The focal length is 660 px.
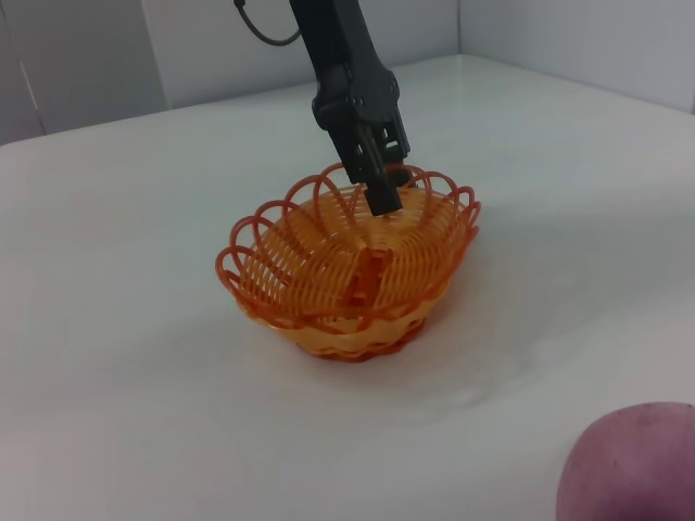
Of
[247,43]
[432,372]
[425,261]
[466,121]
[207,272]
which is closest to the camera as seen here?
[432,372]

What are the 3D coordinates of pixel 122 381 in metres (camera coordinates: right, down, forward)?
(-0.111, 0.057, 0.317)

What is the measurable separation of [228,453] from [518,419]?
117 millimetres

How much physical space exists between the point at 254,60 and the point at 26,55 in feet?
1.17

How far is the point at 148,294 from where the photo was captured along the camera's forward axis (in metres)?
0.39

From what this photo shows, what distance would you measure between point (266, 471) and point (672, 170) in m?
0.36

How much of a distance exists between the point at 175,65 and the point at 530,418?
66.7 cm

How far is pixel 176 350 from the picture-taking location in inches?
13.17

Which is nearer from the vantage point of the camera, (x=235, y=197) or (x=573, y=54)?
(x=235, y=197)

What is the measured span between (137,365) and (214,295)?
6.8 cm

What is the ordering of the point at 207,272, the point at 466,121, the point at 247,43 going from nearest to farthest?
the point at 207,272 < the point at 466,121 < the point at 247,43

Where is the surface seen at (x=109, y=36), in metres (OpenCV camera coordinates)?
(-0.343, -0.316, 0.928)

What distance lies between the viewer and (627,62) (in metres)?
0.63

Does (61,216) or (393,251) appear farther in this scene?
(61,216)

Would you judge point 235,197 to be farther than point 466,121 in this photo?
No

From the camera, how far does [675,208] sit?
41.5cm

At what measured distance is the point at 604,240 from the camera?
0.39m

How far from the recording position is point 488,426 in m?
0.26

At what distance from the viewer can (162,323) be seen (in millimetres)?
359

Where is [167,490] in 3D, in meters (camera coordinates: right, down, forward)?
(-0.071, 0.087, 0.252)

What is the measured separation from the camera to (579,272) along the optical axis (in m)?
0.36

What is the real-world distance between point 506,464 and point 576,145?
35.7 cm

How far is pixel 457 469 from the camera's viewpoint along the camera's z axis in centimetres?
24.5
